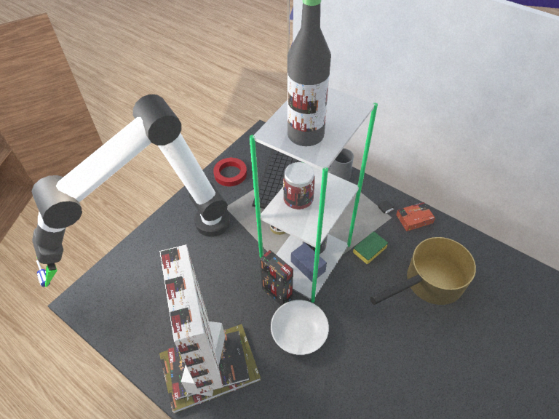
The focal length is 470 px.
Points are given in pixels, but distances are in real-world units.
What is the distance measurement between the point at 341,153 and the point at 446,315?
2.020 ft

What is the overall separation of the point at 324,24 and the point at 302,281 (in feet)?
2.923

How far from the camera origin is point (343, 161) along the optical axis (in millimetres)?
1622

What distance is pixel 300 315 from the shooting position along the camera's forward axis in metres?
1.313

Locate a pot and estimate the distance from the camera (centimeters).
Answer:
(437, 269), 140.1 centimeters

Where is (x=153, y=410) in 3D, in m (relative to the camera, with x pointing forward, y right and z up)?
(1.788, -0.479, -0.767)

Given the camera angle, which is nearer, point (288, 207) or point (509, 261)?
point (288, 207)

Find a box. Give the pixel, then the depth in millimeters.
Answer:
(190,319), 854 millimeters

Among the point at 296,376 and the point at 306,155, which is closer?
the point at 306,155

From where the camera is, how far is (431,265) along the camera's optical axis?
141.0cm

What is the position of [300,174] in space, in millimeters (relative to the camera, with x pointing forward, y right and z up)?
(1130, 50, 85)

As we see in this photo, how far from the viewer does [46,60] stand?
2.014 m

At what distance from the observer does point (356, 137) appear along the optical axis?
1.897m

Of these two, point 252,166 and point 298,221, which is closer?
point 252,166

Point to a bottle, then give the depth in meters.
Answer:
(308,76), 0.810 meters

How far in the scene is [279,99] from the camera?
2.899 m

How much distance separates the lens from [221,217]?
58.61 inches

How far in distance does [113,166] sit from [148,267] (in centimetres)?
44.0

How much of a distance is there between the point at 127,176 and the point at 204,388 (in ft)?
5.609

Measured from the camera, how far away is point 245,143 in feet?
5.713
